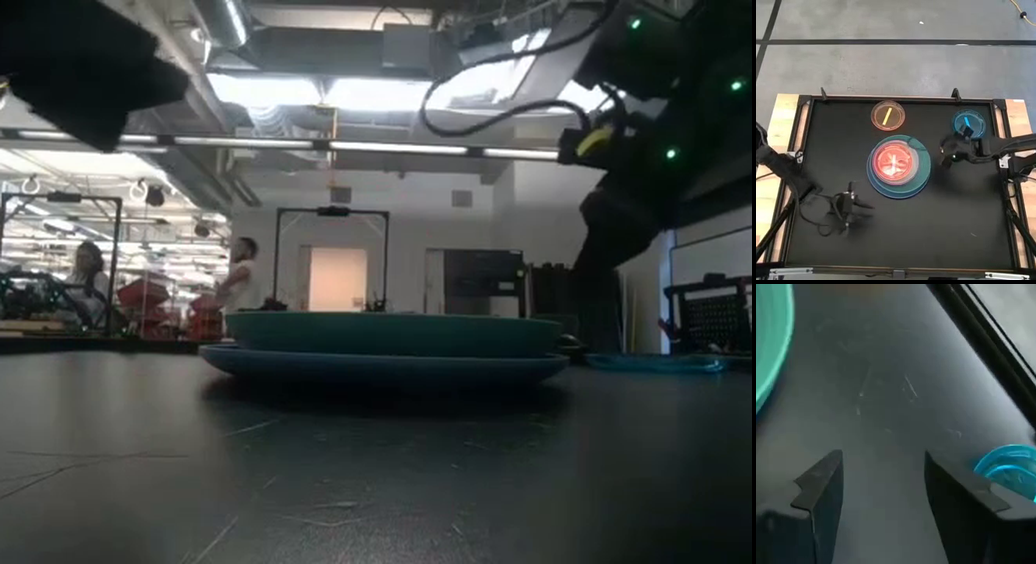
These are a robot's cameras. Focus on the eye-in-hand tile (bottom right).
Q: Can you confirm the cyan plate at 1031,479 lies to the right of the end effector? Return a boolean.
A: true
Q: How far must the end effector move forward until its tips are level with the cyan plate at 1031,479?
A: ~12.1cm
